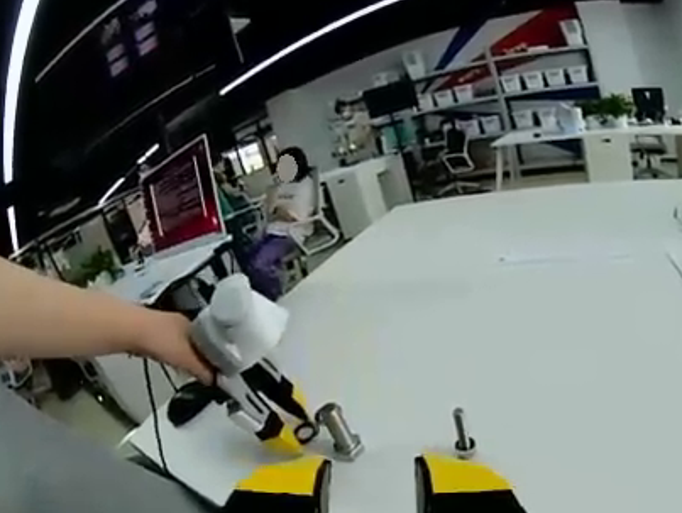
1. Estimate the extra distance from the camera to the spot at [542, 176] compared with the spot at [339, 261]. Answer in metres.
3.24 metres
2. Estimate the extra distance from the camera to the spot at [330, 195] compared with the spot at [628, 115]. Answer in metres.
1.74 metres
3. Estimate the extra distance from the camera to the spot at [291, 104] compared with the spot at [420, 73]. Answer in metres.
0.92 metres
